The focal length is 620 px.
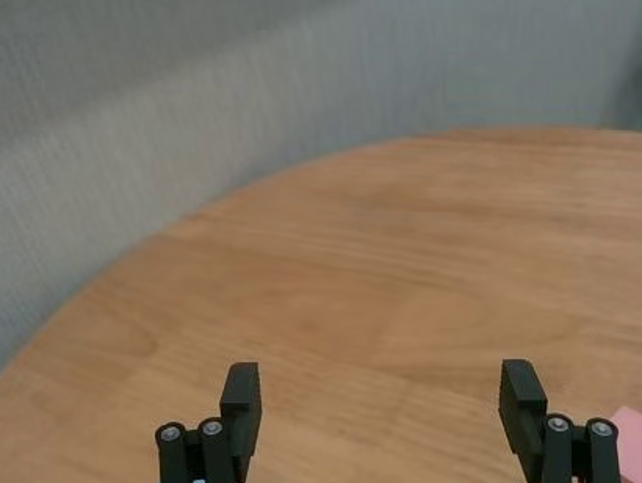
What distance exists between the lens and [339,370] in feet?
1.159

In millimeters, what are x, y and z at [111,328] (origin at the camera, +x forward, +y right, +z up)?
(433, -145, -60)

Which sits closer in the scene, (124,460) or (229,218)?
(124,460)

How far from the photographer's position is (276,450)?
31.8 cm

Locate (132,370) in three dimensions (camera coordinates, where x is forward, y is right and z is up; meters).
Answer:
(0.391, -0.117, -0.080)

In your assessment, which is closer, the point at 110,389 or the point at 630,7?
the point at 110,389

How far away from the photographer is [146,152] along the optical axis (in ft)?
1.646

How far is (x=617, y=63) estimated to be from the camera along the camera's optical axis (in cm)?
109.0

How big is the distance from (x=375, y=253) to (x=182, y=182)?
19.4cm

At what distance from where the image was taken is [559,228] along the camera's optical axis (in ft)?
1.361

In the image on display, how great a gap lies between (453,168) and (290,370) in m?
0.239

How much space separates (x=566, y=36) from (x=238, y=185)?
63.5cm

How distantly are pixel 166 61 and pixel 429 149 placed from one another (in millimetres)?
236

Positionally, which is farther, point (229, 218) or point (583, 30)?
point (583, 30)

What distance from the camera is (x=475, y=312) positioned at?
36.6 cm

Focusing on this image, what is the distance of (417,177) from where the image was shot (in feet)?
1.675

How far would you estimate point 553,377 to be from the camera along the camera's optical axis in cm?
31.6

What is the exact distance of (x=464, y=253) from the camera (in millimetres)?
416

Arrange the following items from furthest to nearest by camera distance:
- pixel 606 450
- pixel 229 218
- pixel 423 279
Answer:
pixel 229 218 → pixel 423 279 → pixel 606 450

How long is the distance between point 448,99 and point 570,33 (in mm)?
324

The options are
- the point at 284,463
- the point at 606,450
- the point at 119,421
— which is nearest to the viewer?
the point at 606,450

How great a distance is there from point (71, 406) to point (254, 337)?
4.54 inches

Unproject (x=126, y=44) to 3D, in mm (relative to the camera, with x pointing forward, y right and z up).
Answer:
(463, -148, 149)
